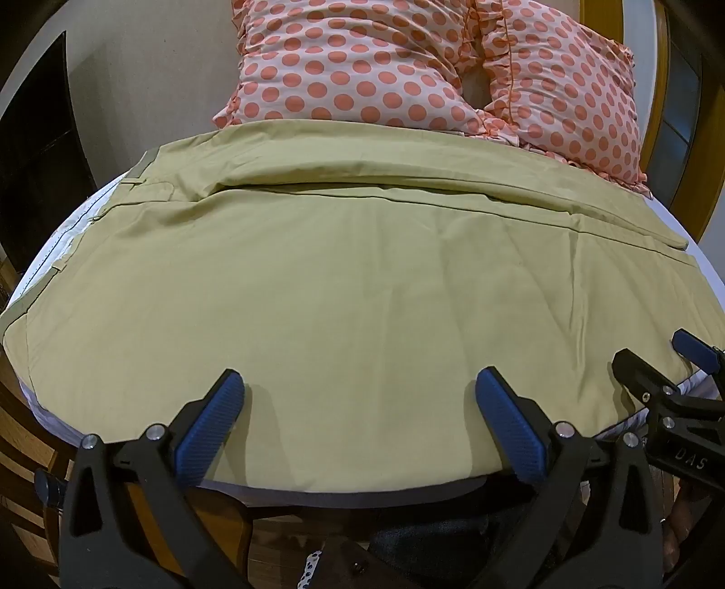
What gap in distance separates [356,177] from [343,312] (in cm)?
13.7

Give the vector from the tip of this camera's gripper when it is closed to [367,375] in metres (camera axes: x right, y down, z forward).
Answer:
(0.003, -0.003, -0.017)

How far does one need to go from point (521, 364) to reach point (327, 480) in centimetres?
10.0

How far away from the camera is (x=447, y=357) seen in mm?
119

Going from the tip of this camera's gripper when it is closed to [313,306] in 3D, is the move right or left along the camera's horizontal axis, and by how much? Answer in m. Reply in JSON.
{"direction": "left", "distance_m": 0.023}

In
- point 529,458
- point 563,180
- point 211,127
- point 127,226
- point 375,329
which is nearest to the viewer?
point 529,458

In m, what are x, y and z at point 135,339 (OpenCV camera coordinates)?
(-0.129, 0.022, 0.119)

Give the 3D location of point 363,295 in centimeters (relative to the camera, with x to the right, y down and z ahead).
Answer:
(0.1, -0.3, 14.4)

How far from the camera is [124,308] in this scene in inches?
5.25

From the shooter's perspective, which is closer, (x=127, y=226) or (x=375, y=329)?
(x=375, y=329)

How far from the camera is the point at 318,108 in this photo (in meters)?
0.332

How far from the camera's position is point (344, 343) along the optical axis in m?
0.125

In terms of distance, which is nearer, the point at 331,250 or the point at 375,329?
the point at 375,329

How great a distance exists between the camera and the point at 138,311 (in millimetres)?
133

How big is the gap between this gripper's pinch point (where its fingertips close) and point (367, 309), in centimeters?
3.1

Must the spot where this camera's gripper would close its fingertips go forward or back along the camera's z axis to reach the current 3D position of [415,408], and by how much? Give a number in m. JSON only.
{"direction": "back", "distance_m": 0.027}

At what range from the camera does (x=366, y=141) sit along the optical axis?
0.307 meters

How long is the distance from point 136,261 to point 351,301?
6.80 inches

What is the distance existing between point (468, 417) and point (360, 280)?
9.0 cm

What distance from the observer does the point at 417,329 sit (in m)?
0.129

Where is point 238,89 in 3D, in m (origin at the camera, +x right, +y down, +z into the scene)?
(-0.210, -0.363, 0.342)

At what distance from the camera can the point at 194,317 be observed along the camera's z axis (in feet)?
0.433

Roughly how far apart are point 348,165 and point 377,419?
19.7 cm

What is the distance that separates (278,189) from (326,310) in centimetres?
14.3

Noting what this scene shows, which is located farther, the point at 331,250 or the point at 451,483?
the point at 331,250

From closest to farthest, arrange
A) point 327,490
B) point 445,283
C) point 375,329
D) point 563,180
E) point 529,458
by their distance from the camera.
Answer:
point 529,458, point 327,490, point 375,329, point 445,283, point 563,180

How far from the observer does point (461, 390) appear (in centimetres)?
10.8
